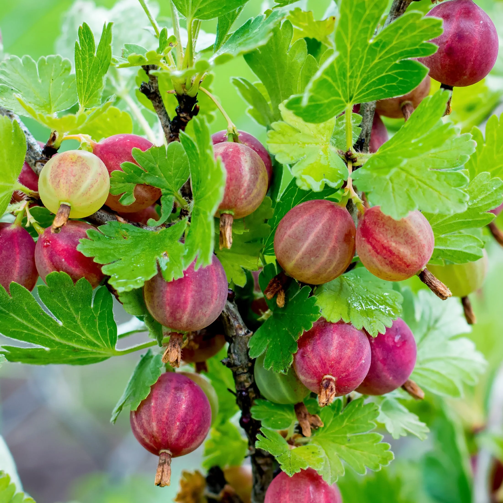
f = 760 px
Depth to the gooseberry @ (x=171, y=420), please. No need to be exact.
17 cm.
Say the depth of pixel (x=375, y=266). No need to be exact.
16 cm.
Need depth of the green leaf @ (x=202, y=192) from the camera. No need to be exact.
15 cm.
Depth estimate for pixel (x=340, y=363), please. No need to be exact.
16 cm.
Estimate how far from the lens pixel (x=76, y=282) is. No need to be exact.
16 cm.
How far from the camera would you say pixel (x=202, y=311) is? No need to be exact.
16 cm.
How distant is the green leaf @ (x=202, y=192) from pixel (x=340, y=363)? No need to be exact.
5 cm.
